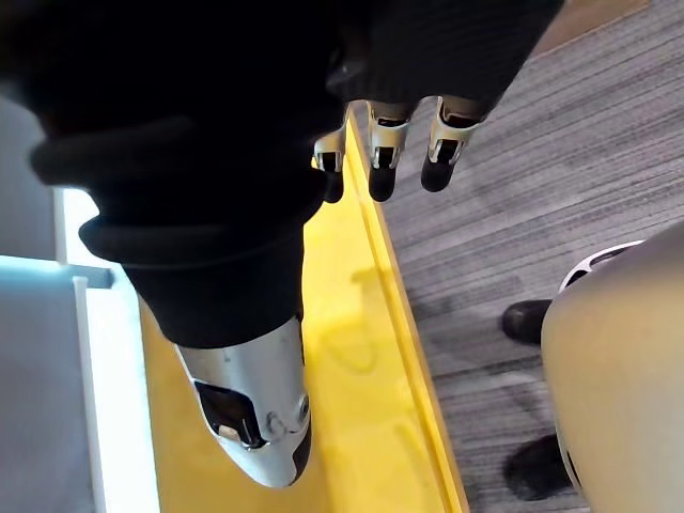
the surface at x=421, y=450 distance from lens (cm): 33.0
measured depth of the surface at x=503, y=138 (cm): 59.1
range to the surface at x=419, y=433 (cm): 33.3
camera-to-surface at x=521, y=230 distance (cm): 56.7
the surface at x=449, y=214 depth (from camera) (cm): 61.7
Distance (the surface at x=521, y=230, the surface at x=449, y=214) (cm): 12.3
depth reading for the surface at x=624, y=64 (cm): 53.1
